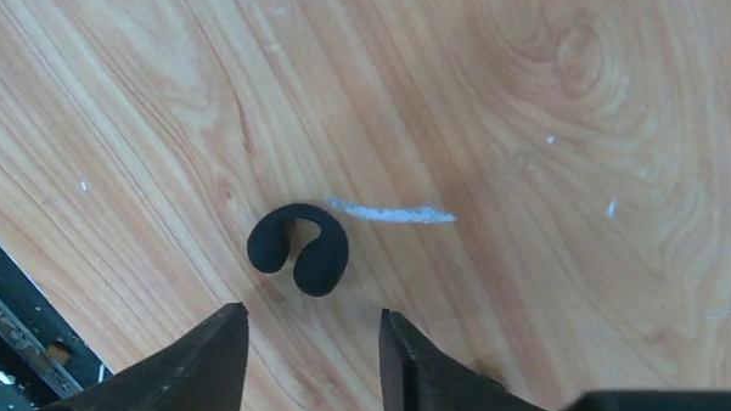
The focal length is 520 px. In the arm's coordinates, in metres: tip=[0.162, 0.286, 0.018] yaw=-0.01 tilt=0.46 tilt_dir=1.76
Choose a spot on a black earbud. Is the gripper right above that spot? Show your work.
Black earbud: pixel (320, 263)
Going straight down, the gripper lands at: (314, 307)
Gap right in the picture ≈ 0.003 m
Gap up in the picture ≈ 0.019 m
Picture right, in the arm's axes = (cos(yaw), sin(yaw)) = (cos(-0.01), sin(-0.01)) = (1.000, -0.010)
Picture up, in the arm's axes = (-sin(yaw), cos(yaw)) = (0.010, 1.000)
Move = gap right × picture right + gap up × picture up = 0.003 × (1.000, -0.010) + 0.019 × (0.010, 1.000) = (0.003, 0.019) m
New position = tip + move = (0.162, 0.286) + (0.003, 0.019) = (0.165, 0.305) m
Length of the move = √(0.003² + 0.019²) = 0.019 m
Lined up (within 0.02 m)? 0.019 < 0.02, so yes
